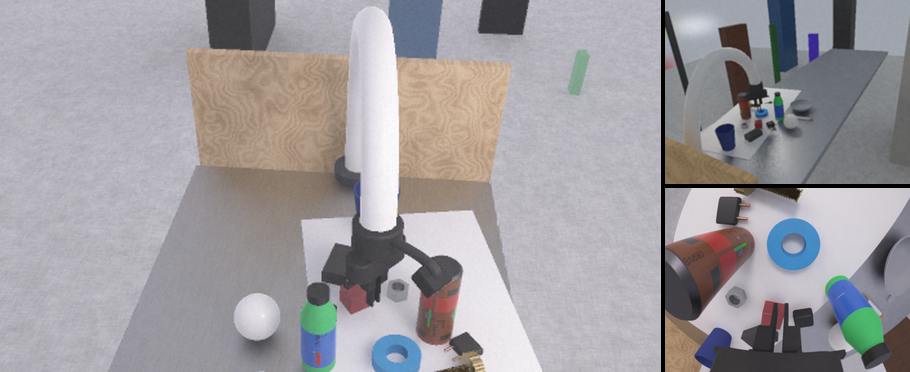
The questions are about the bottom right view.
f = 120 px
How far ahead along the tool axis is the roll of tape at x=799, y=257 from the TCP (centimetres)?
4.2
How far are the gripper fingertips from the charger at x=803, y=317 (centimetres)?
7.6
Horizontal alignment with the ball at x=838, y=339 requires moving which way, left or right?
right
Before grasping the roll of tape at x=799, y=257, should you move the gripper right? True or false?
true
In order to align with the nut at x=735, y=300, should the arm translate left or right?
left
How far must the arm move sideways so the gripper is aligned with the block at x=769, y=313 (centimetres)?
left 2.2
